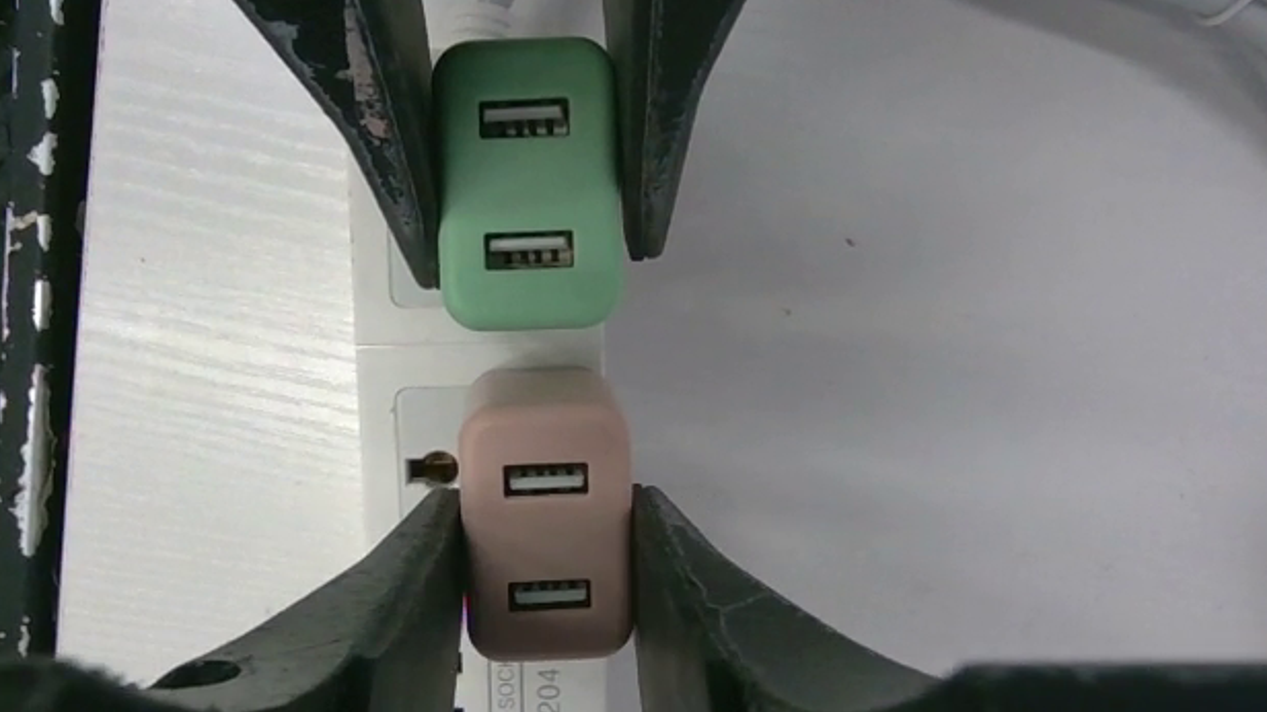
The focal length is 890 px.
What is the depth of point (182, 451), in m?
0.21
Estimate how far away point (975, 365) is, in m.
0.20
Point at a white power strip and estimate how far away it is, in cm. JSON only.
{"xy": [529, 706], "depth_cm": 18.1}
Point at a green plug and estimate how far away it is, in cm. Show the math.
Position in the image: (529, 235)
Endpoints: (524, 39), (534, 327)
Apparent span = √((534 - 524)² + (327 - 39)²) = 288 px
Actual span ≈ 3.9 cm
Depth = focal length · actual span / apparent span = 890 · 3.9 / 288 = 12.1 cm
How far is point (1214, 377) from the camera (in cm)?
20.3
